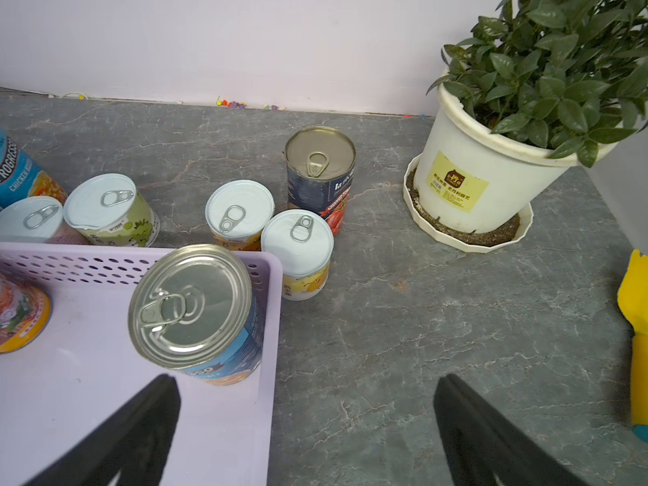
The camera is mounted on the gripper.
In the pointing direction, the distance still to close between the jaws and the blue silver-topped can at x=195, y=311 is 0.09 meters.
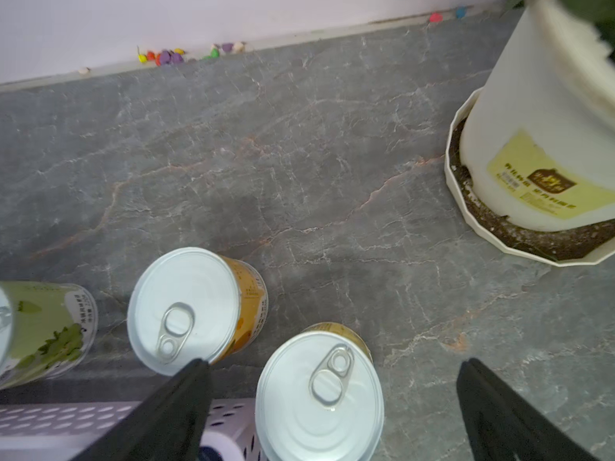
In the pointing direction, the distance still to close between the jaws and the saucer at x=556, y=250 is 0.12 meters.
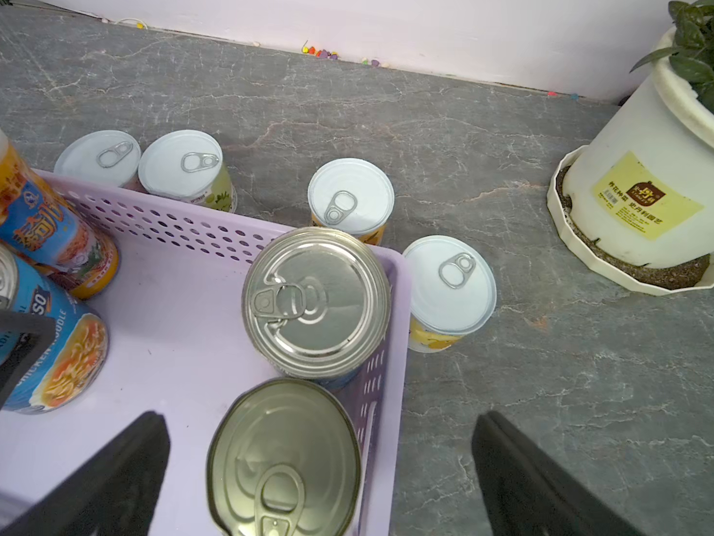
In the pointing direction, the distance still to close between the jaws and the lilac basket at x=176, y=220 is 0.19 meters.
